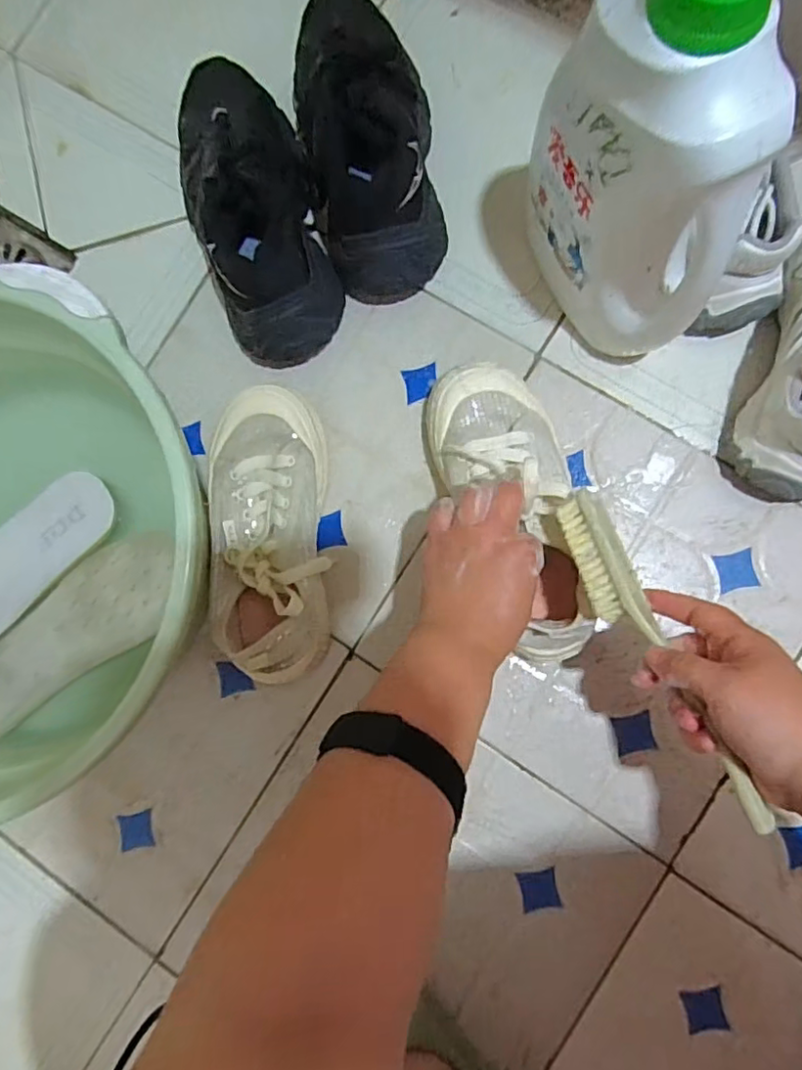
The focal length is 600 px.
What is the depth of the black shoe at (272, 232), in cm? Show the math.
Opposite edges: (208, 58), (298, 366)
Real size across the view ≈ 26.8 cm
Size in pixels = √((298 - 208)² + (366 - 58)²) = 321 px
Depth = focal length × real size / size in pixels = 600 × 26.8 / 321 = 50.1 cm
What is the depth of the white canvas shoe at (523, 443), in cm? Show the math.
Opposite edges: (452, 369), (584, 647)
Real size across the view ≈ 23.5 cm
Size in pixels = √((584 - 452)² + (647 - 369)²) = 308 px
Depth = focal length × real size / size in pixels = 600 × 23.5 / 308 = 45.8 cm
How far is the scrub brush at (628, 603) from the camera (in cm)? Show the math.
Opposite edges: (569, 496), (758, 834)
Real size across the view ≈ 23.9 cm
Size in pixels = √((758 - 569)² + (834 - 496)²) = 387 px
Depth = focal length × real size / size in pixels = 600 × 23.9 / 387 = 37.1 cm
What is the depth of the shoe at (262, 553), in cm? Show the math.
Opposite edges: (270, 385), (270, 685)
Real size across the view ≈ 24.6 cm
Size in pixels = 685 - 385 = 300 px
Depth = focal length × real size / size in pixels = 600 × 24.6 / 300 = 49.2 cm
